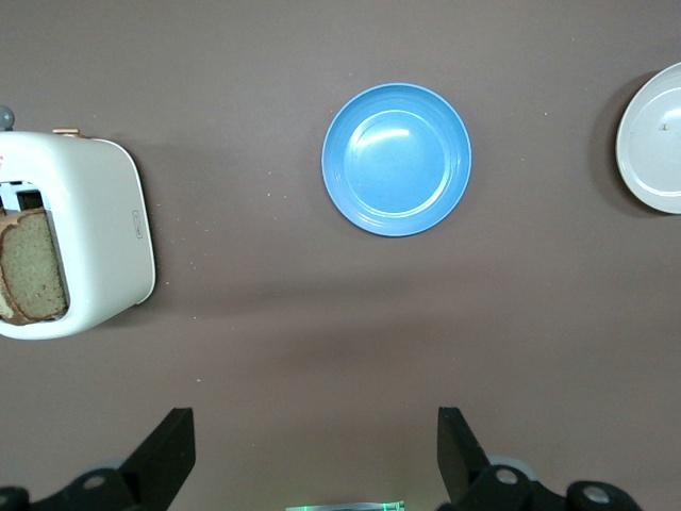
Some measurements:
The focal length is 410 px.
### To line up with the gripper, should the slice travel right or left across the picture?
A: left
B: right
B

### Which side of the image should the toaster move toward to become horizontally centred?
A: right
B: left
A

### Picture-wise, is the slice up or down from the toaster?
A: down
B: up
A

